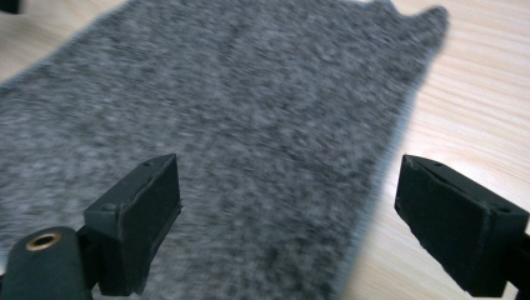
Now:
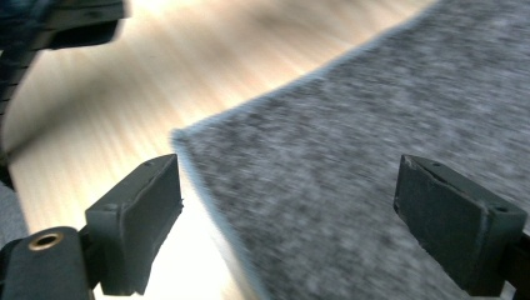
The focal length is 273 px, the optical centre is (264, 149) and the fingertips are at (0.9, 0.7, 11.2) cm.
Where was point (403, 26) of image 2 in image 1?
[116, 10]
